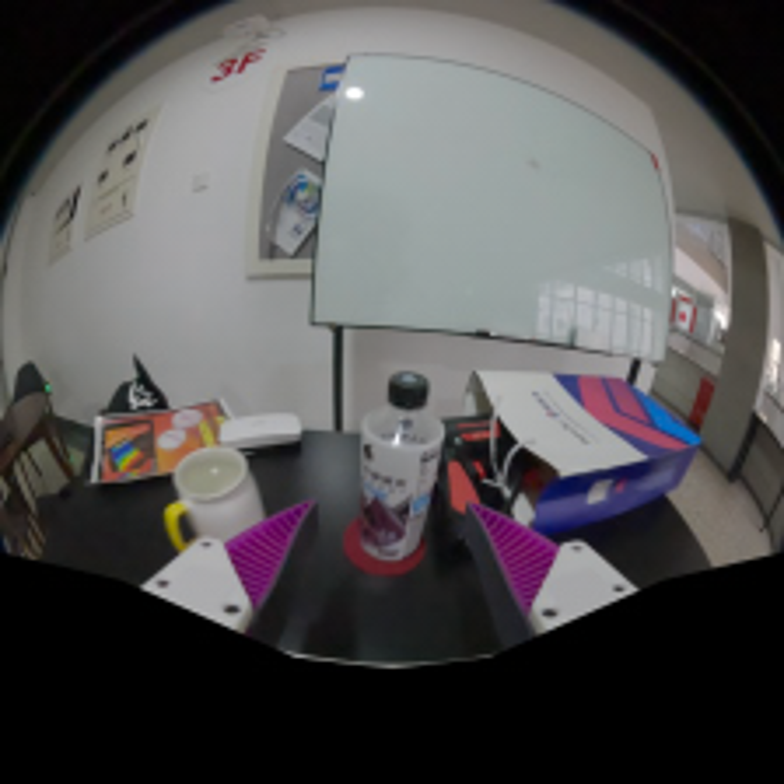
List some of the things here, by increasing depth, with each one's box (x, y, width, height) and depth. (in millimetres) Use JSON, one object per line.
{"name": "clear plastic bottle", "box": [360, 371, 84, 189], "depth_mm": 217}
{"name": "white mug", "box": [164, 448, 102, 102], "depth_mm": 250}
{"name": "red round coaster", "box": [343, 518, 84, 60], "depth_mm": 299}
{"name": "blue cardboard box", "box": [466, 371, 234, 165], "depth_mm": 319}
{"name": "red black tool", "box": [441, 416, 63, 123], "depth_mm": 380}
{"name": "white case", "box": [220, 413, 81, 35], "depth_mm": 440}
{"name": "whiteboard", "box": [312, 56, 360, 304], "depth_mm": 619}

